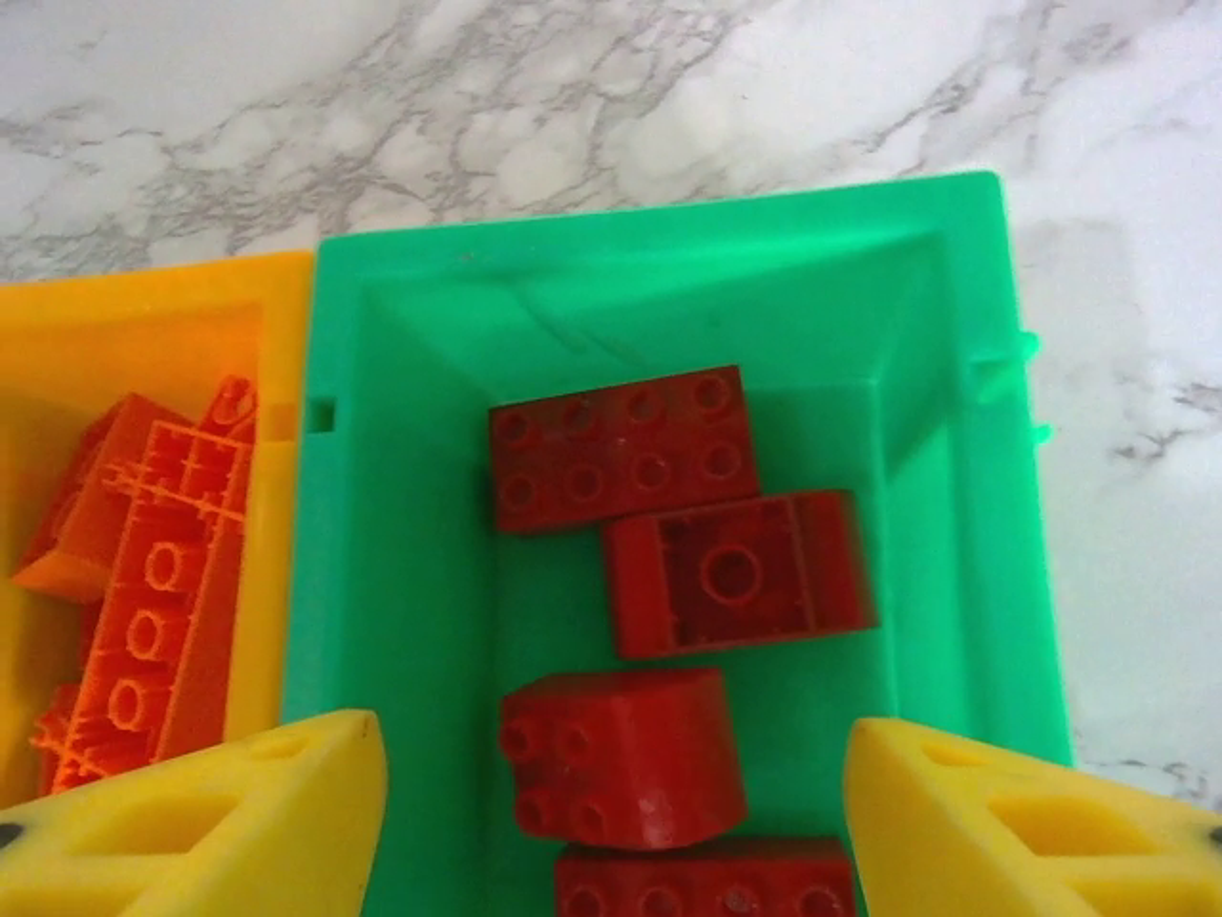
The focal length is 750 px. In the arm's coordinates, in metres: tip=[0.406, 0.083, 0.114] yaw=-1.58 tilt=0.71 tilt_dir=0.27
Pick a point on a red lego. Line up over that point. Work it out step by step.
Red lego: pixel (621, 755)
Spot straight below the gripper: (688, 714)
Gap right in the image ~ -0.014 m
Gap up in the image ~ -0.008 m
Image right, in the arm's axes = (cos(yaw), sin(yaw)) = (cos(-1.58), sin(-1.58)) = (-0.009, -1.000)
Image up, in the arm's axes = (-sin(yaw), cos(yaw)) = (1.000, -0.009)
Move = gap right * image right + gap up * image up = -0.014 * (-0.009, -1.000) + (-0.008) * (1.000, -0.009) = (-0.008, 0.014) m
New position = tip + move = (0.406, 0.083) + (-0.008, 0.014) = (0.398, 0.097) m
Distance to move = sqrt((-0.008)**2 + 0.014**2) = 0.016 m
Lined up already (within 0.02 m)? 0.016 < 0.02, so yes
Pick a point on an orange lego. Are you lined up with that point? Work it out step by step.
Orange lego: pixel (69, 554)
Spot straight below the gripper: (688, 714)
Gap right in the image ~ -0.143 m
Gap up in the image ~ 0.034 m
Image right, in the arm's axes = (cos(yaw), sin(yaw)) = (cos(-1.58), sin(-1.58)) = (-0.009, -1.000)
Image up, in the arm's axes = (-sin(yaw), cos(yaw)) = (1.000, -0.009)
Move = gap right * image right + gap up * image up = -0.143 * (-0.009, -1.000) + 0.034 * (1.000, -0.009) = (0.035, 0.143) m
New position = tip + move = (0.406, 0.083) + (0.035, 0.143) = (0.441, 0.226) m
Distance to move = sqrt(0.035**2 + 0.143**2) = 0.147 m
Lined up (within 0.02 m)? 0.147 >= 0.02, so no
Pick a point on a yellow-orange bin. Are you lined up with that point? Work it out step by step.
Yellow-orange bin: pixel (86, 342)
Spot straight below the gripper: (688, 714)
Gap right in the image ~ -0.126 m
Gap up in the image ~ 0.077 m
Image right, in the arm's axes = (cos(yaw), sin(yaw)) = (cos(-1.58), sin(-1.58)) = (-0.009, -1.000)
Image up, in the arm's axes = (-sin(yaw), cos(yaw)) = (1.000, -0.009)
Move = gap right * image right + gap up * image up = -0.126 * (-0.009, -1.000) + 0.077 * (1.000, -0.009) = (0.078, 0.125) m
New position = tip + move = (0.406, 0.083) + (0.078, 0.125) = (0.484, 0.208) m
Distance to move = sqrt(0.078**2 + 0.125**2) = 0.147 m
Lined up (within 0.02 m)? 0.147 >= 0.02, so no
